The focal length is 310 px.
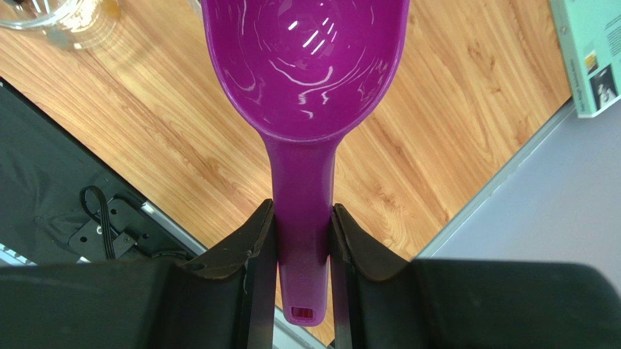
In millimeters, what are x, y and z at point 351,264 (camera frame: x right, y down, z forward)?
(12, 24, 82)

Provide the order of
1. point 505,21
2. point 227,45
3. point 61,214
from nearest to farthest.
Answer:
1. point 227,45
2. point 61,214
3. point 505,21

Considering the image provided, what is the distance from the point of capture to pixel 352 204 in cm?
41.0

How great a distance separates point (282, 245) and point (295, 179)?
31 mm

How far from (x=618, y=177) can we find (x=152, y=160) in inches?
23.20

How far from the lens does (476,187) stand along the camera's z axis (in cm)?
46.7

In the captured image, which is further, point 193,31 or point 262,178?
point 262,178

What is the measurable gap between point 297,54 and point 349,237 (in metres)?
0.06

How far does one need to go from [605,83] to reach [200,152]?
1.935 feet

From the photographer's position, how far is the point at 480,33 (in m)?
0.41

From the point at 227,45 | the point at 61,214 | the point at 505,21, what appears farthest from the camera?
the point at 505,21

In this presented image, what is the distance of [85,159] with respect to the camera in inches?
12.08

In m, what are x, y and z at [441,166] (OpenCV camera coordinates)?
(0.191, -0.010, 0.440)

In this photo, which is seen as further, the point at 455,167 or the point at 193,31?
the point at 455,167

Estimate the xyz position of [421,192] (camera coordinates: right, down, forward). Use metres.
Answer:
(0.161, 0.027, 0.439)

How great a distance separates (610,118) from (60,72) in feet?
2.41

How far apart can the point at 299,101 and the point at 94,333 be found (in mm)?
82

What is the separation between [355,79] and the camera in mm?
96

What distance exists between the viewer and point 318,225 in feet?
0.39

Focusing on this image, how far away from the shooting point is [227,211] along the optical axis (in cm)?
36.3

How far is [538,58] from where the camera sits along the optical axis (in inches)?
17.76

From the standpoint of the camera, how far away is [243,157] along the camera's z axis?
35.6cm

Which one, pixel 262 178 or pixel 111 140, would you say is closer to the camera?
pixel 111 140
